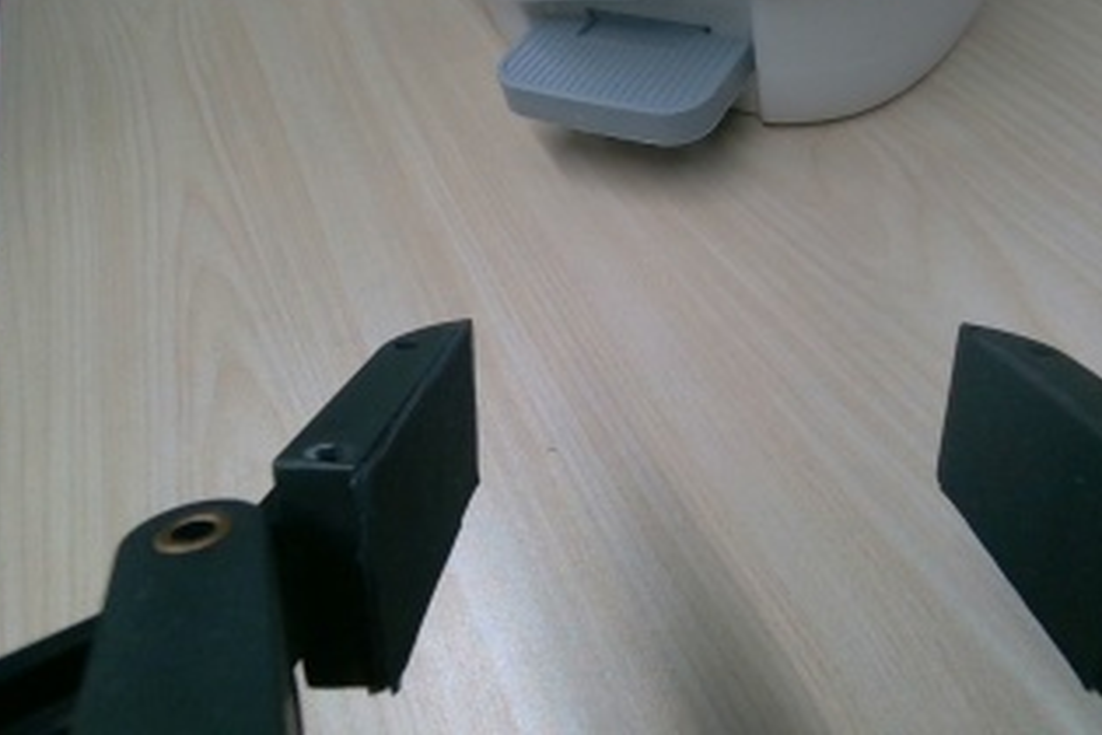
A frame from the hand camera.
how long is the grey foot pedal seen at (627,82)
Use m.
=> 0.067 meters.
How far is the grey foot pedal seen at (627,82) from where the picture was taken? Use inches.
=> 7.9 inches.
